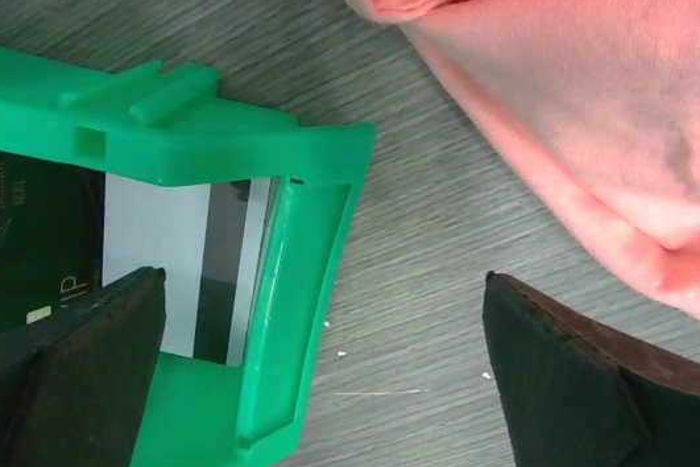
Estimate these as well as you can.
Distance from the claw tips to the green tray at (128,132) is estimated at 6 cm.
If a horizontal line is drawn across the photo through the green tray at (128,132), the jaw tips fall below it.
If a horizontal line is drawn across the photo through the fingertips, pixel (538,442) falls below it.
